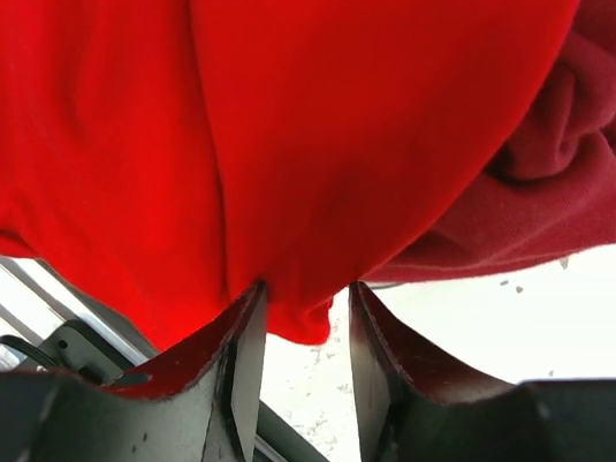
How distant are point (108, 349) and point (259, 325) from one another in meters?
0.216

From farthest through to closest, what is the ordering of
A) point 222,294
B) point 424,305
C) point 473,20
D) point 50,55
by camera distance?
point 424,305
point 222,294
point 50,55
point 473,20

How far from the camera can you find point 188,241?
0.445ft

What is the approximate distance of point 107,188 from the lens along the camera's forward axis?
0.128 m

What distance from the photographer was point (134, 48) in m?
0.112

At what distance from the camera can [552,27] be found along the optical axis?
0.086 metres

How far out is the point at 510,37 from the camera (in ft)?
0.294

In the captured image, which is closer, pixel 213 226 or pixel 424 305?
pixel 213 226

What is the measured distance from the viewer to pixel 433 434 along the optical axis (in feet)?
0.165

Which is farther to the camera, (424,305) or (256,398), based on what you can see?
(424,305)

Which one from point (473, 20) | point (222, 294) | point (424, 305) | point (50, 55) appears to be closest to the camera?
point (473, 20)

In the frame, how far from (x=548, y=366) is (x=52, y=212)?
0.316 m

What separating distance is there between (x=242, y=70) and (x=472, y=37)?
0.051 meters

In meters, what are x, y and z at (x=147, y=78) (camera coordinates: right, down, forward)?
(-0.040, -0.038, 0.114)

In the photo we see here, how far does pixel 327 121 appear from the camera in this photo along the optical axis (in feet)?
0.359

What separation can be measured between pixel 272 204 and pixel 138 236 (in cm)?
4.3

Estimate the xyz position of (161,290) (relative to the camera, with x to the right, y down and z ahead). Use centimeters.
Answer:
(-4.9, 2.0, 15.2)

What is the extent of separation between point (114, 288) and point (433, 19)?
141mm

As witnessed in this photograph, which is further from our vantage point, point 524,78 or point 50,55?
point 50,55

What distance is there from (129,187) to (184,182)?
1.6 centimetres

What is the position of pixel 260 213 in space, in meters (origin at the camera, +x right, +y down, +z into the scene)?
(-0.013, -0.005, 0.127)

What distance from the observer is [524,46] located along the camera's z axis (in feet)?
0.293

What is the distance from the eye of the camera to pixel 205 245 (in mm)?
138
